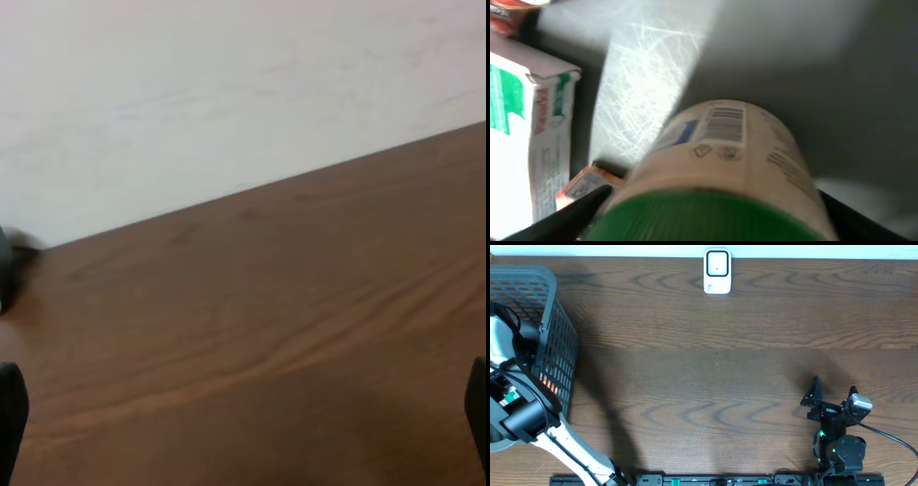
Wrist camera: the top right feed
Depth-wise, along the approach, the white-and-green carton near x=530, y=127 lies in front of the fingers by six millimetres.
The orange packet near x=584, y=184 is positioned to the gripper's left.
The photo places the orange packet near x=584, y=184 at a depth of one hundred fourteen millimetres.
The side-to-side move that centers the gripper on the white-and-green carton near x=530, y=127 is seventy-one millimetres to the left.
